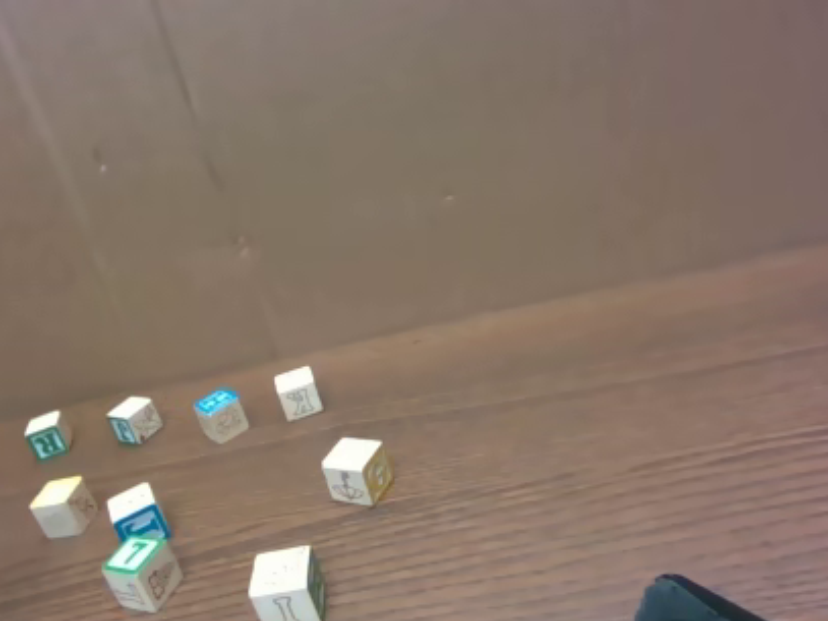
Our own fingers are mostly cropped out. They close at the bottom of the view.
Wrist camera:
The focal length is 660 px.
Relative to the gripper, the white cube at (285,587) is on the left.
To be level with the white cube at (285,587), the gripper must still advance 0.179 meters.
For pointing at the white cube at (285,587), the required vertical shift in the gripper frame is down.
